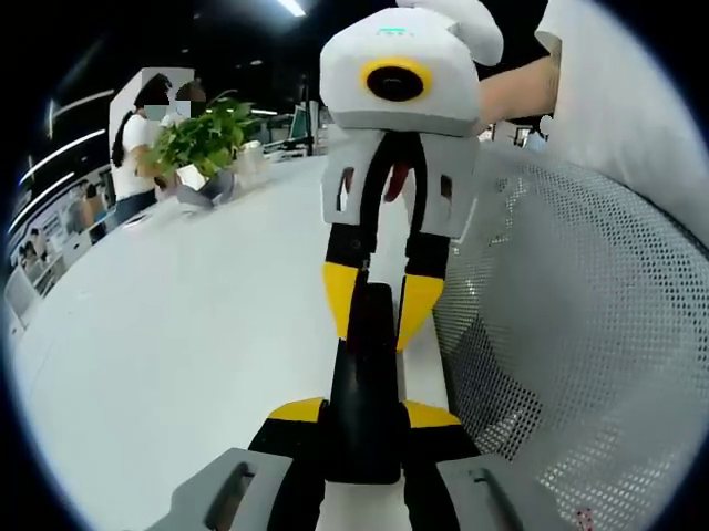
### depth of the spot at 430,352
The depth is 16.1 centimetres.

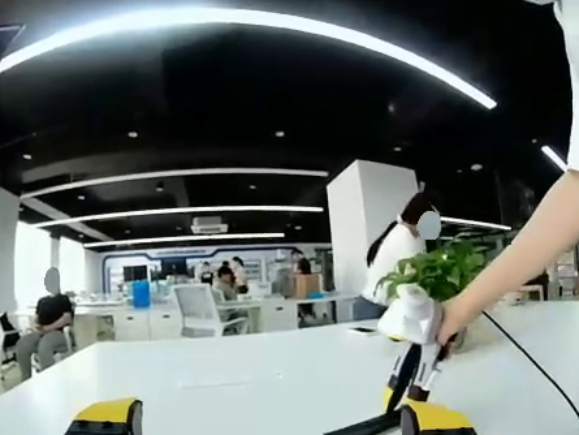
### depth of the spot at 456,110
The depth is 245.4 centimetres.

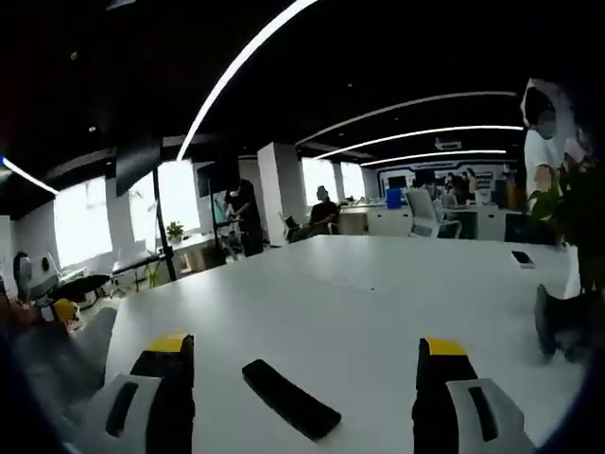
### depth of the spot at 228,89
The depth is 190.4 centimetres.

